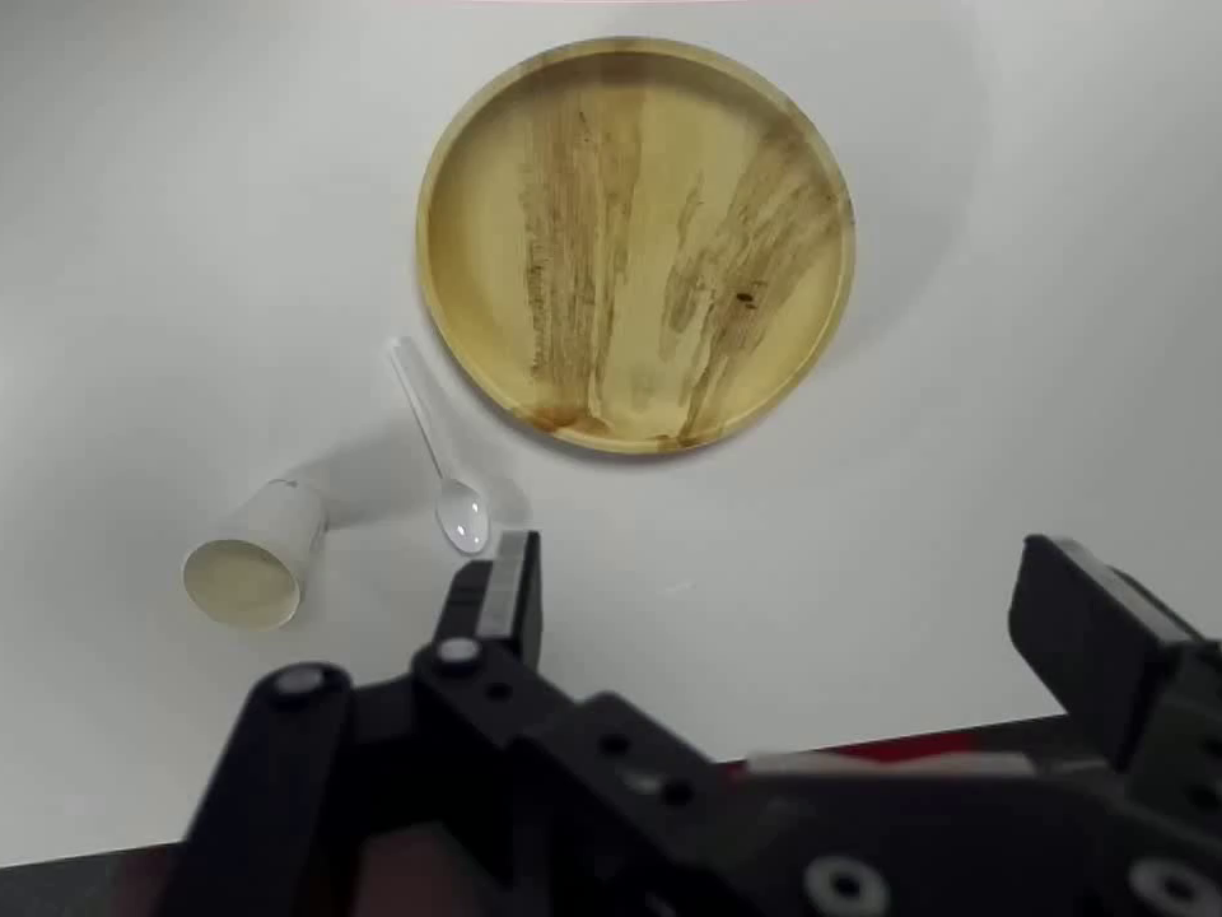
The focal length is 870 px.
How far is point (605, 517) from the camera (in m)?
0.66
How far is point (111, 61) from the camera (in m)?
0.52
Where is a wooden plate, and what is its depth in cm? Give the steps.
Pixel: (637, 245)
Endpoints: (416, 246), (853, 246)
Apparent span = 853 - 416 = 437 px
True span ~ 25.7 cm
Depth = focal length * true span / apparent span = 870 * 25.7 / 437 = 51.2 cm
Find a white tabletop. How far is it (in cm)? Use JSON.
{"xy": [1138, 293], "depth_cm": 56.7}
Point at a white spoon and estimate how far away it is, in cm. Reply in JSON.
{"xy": [443, 452], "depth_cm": 63.9}
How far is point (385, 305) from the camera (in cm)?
58.7
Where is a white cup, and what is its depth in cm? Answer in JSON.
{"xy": [257, 540], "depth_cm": 56.3}
